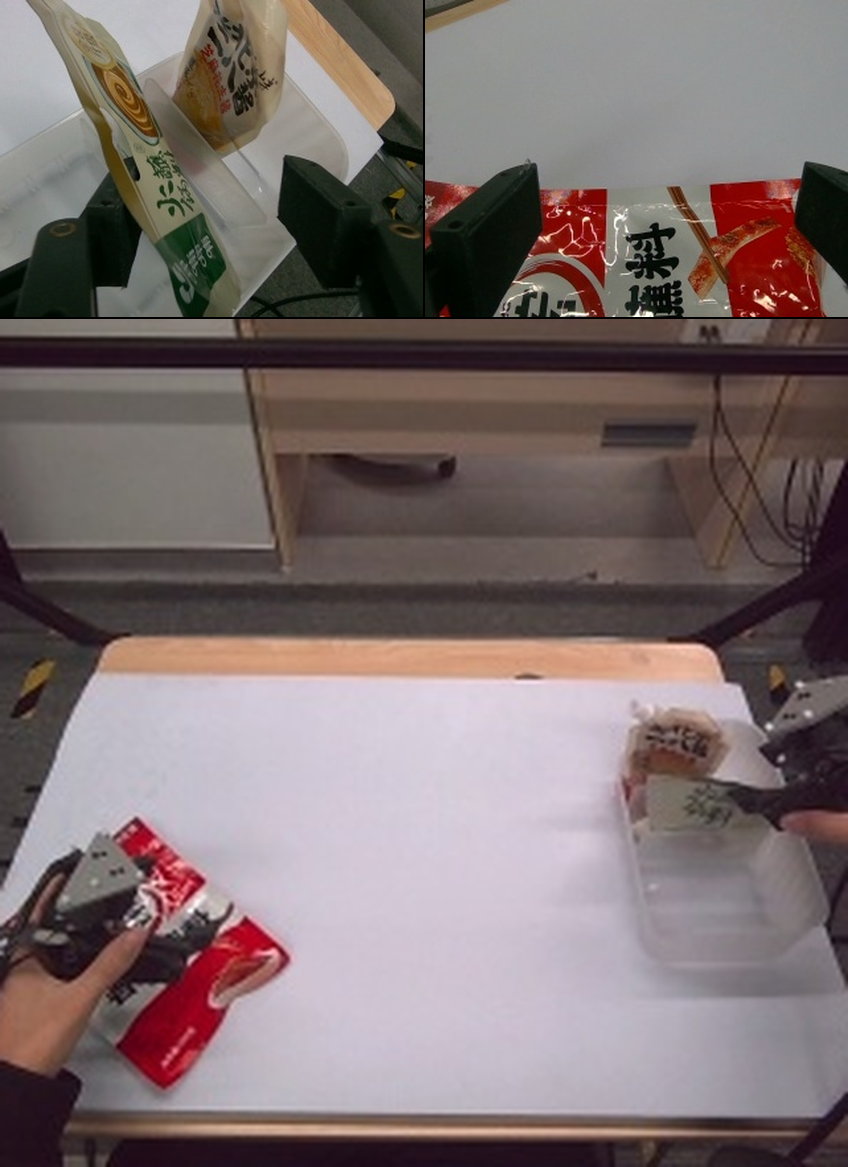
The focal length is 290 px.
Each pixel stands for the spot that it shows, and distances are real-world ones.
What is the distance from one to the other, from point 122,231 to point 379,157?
1298 mm

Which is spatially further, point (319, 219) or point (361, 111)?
point (361, 111)

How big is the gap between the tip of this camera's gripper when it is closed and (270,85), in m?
0.049

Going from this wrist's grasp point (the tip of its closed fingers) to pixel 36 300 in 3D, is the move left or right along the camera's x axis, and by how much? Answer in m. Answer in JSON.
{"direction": "left", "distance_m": 0.029}

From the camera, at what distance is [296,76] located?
324 mm

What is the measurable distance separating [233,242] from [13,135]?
194 millimetres

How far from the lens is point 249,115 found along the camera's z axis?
0.156 meters

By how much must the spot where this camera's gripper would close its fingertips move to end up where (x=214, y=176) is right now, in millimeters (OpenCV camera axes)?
(2, 7, 98)

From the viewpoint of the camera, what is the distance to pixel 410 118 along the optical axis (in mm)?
1283

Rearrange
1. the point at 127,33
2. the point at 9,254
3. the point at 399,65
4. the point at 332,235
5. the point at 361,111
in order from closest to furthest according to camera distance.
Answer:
the point at 332,235
the point at 9,254
the point at 127,33
the point at 361,111
the point at 399,65

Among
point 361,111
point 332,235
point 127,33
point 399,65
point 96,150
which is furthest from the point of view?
point 399,65

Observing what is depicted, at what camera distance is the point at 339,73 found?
37.4 cm

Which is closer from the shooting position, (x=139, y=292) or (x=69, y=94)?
(x=139, y=292)

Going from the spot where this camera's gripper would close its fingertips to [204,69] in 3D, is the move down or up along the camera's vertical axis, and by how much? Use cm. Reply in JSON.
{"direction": "up", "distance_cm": 6.3}

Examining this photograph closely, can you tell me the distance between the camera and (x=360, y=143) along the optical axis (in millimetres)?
327

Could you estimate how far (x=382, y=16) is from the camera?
141.9cm

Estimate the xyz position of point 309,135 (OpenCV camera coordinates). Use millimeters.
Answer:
(69, -16, 209)

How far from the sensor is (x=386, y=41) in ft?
4.516

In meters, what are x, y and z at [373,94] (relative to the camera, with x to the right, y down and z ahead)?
(0.207, -0.082, 0.384)

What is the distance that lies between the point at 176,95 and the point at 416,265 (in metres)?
0.178

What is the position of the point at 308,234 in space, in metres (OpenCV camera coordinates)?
(0.028, 0.022, 0.084)

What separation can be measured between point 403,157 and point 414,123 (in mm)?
238

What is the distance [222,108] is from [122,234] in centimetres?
11.5

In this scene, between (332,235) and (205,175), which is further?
(205,175)

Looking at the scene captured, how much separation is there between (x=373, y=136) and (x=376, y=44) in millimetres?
1256

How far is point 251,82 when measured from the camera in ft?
0.482

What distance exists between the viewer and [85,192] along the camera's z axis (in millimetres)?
217
